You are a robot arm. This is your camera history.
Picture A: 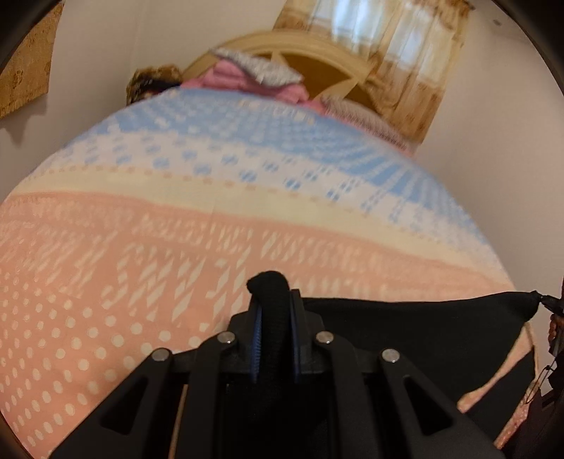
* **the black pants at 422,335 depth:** 200 mm
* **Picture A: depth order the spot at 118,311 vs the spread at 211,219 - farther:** the spread at 211,219
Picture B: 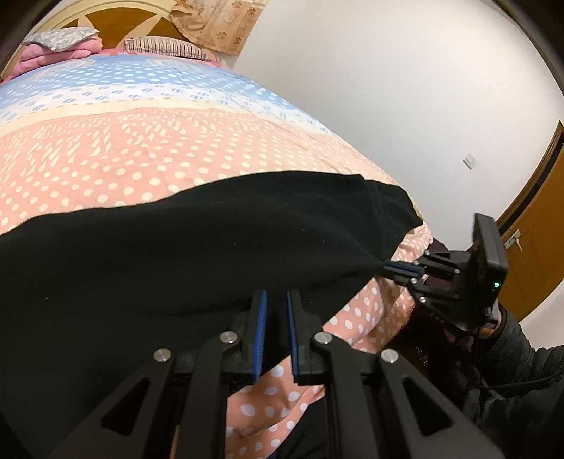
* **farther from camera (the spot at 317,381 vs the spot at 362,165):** the spot at 362,165
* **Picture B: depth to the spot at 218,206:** 143 mm
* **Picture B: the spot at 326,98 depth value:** 1439 mm
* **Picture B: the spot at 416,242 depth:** 371 mm
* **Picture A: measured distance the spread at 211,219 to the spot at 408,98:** 1934 mm
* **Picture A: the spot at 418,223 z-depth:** 414 mm
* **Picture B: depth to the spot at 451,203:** 1126 mm
